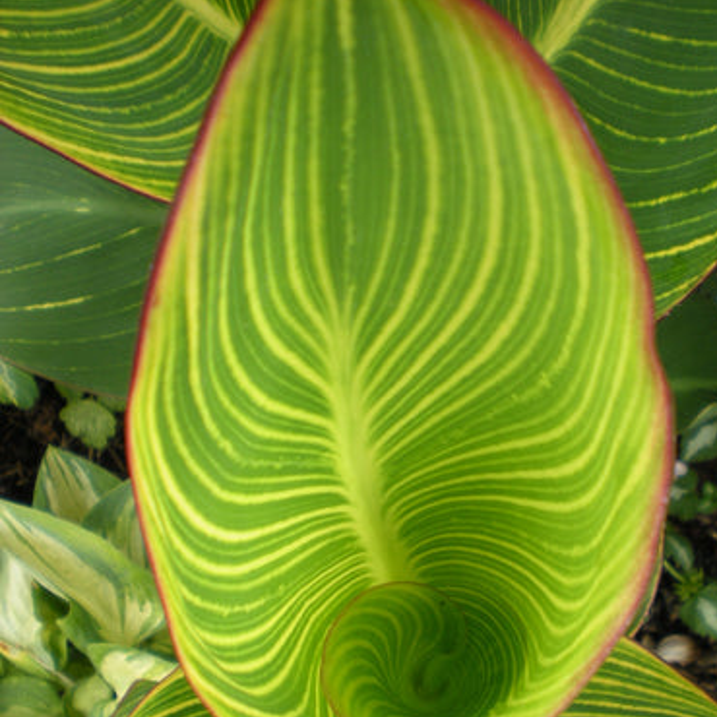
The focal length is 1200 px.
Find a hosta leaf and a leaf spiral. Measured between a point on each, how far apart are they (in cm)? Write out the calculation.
Hosta leaf: at (119, 522), depth: about 48.8 cm
Leaf spiral: at (419, 673), depth: about 34.1 cm
Difference across the image: about 13.1 cm
Depth difference = 48.8 - 34.1 = 14.7 cm
Straight-line distance = sqrt(difference across the image^2 + depth difference^2) = sqrt(13.1^2 + 14.7^2) = 19.7 cm
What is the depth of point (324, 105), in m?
0.229
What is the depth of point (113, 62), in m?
0.348
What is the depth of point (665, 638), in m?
0.567
